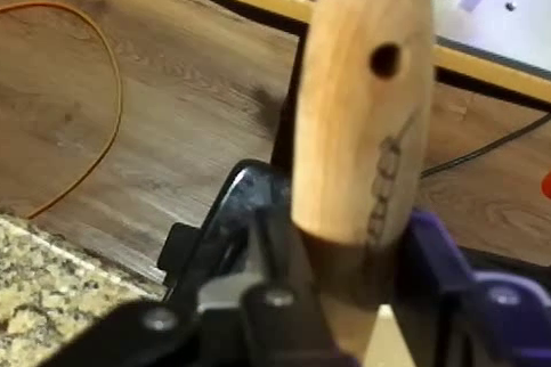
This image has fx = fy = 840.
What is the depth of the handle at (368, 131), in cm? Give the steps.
Real span: about 2.3 cm
Edges: (294, 123), (424, 138)
Span in pixels = sqrt((424 - 294)^2 + (138 - 123)^2) = 131 px
Depth = focal length * real span / span in pixels = 840 * 2.3 / 131 = 14.7 cm
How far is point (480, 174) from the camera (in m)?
1.420
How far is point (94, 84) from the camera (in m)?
1.463
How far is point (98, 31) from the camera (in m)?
1.504
